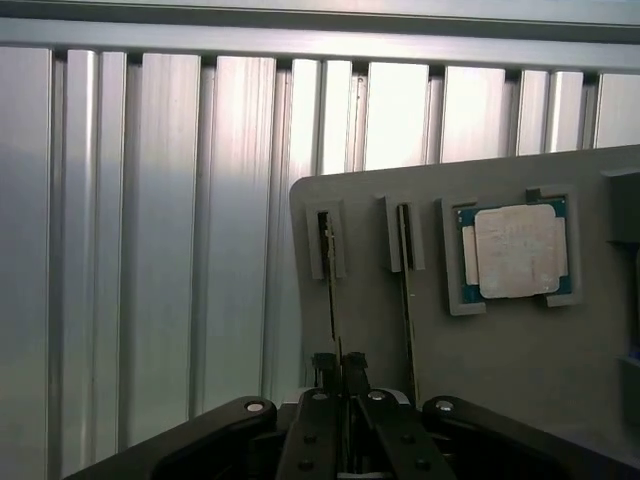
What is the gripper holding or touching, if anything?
A thin upright circuit board
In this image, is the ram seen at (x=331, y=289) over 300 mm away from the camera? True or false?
False
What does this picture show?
A black gripper is at a thin upright board in a grey fixture that also holds a second thin board and a computer processor, all on a ribbed metal surface.
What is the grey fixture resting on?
A ribbed metal surface
